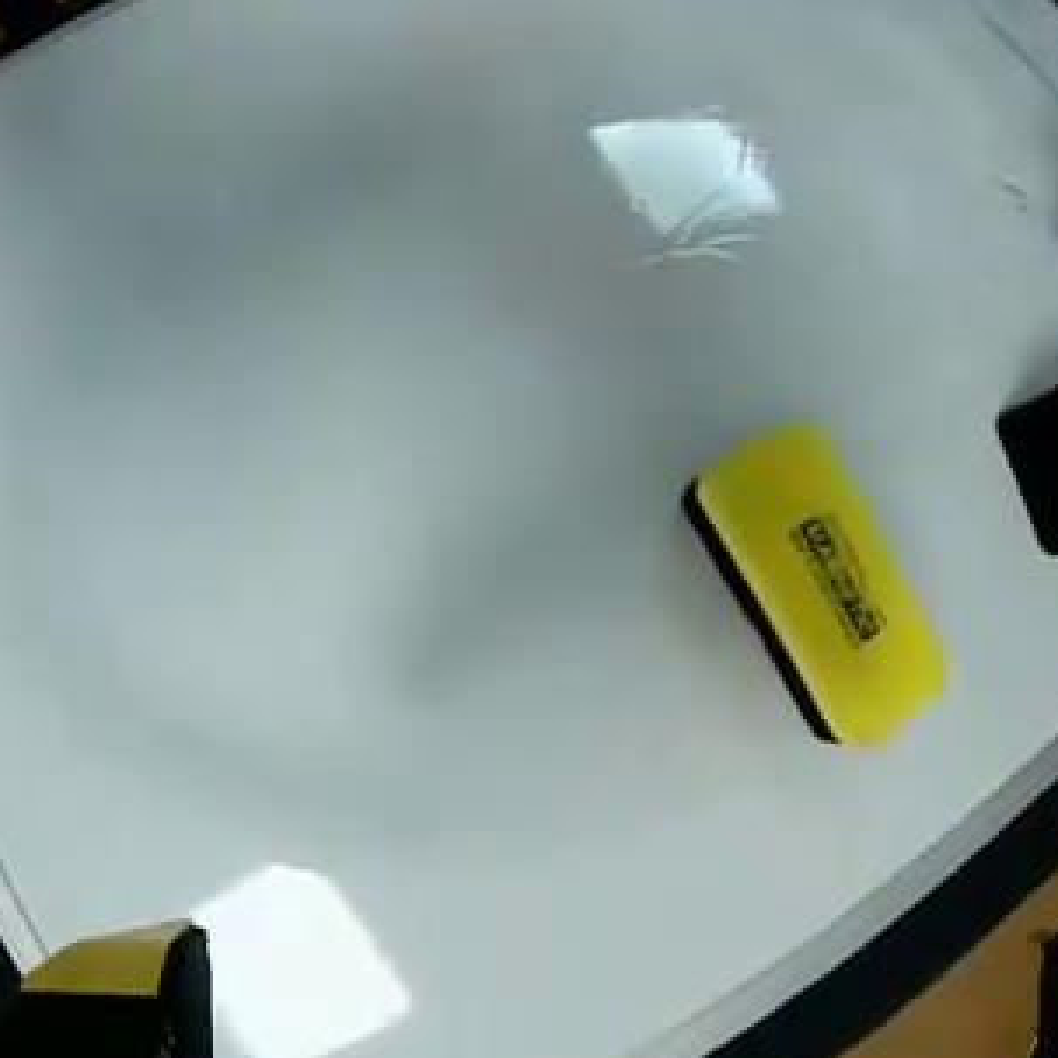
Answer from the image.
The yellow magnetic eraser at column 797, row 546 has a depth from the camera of 24.2 cm.
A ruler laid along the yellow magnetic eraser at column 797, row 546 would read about 11.1 cm.
